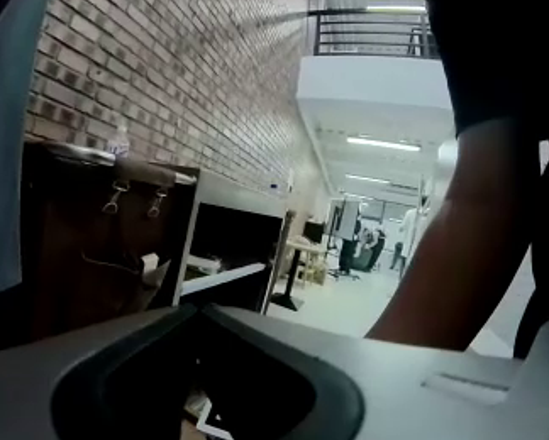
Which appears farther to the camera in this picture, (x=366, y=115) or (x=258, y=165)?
(x=366, y=115)

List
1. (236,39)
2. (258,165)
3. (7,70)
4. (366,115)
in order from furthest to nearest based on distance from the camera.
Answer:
(366,115), (258,165), (236,39), (7,70)

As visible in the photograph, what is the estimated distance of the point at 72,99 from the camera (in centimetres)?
56.1

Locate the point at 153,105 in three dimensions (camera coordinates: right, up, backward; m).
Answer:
(-0.485, 0.477, -0.909)

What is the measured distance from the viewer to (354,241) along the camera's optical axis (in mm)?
5568

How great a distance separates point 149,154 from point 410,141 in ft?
13.589

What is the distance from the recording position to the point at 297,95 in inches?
119.66

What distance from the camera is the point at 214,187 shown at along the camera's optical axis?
620 mm

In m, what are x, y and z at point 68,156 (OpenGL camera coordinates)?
(-0.303, 0.091, -0.293)

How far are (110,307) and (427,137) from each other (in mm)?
4354

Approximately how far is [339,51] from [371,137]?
1.530m

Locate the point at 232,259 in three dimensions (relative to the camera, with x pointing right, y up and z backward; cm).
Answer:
(-16.4, -16.5, -104.9)

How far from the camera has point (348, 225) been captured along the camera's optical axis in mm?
5463

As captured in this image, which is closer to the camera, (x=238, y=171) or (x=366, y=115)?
(x=238, y=171)

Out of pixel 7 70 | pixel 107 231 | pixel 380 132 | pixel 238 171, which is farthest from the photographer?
pixel 380 132

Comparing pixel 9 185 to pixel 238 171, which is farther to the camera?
pixel 238 171

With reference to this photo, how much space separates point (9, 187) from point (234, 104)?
5.232ft

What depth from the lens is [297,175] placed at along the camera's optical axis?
3.898 metres

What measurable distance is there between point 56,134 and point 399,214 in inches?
242.65

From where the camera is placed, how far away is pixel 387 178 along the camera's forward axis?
17.947ft

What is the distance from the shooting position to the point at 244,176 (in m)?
2.035

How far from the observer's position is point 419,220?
3.647 m

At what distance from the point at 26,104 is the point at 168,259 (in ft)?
1.404
